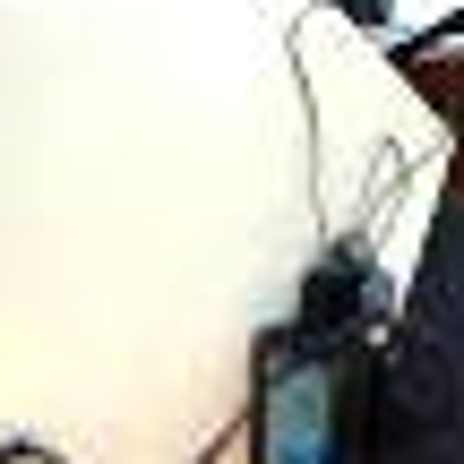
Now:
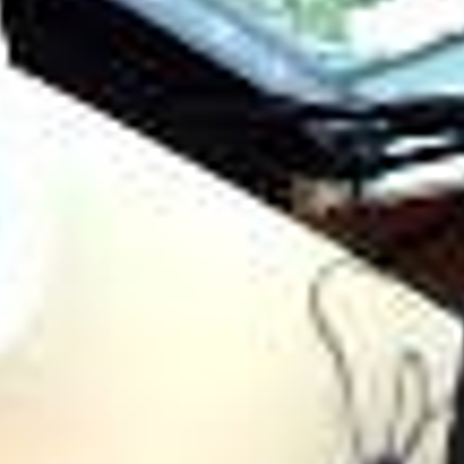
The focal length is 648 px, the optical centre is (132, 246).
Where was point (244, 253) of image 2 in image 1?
out of view
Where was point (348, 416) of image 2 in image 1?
[312, 184]
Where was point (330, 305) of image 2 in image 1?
[309, 53]
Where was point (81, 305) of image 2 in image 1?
out of view
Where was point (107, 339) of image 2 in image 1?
[50, 5]
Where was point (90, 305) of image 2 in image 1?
out of view
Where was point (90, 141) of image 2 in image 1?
out of view
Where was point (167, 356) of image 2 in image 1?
[116, 45]
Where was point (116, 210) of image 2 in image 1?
out of view
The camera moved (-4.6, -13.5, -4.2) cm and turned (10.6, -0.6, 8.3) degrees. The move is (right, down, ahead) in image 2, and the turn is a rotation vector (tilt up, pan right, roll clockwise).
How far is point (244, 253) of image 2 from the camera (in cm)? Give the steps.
In image 1: out of view, so can't triangulate
Depth by eye ≈ 53.7 cm
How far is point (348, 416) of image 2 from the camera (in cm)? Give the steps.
In image 1: (312, 184)
Lens distortion: too large to triangulate
Depth by eye ≈ 58.1 cm
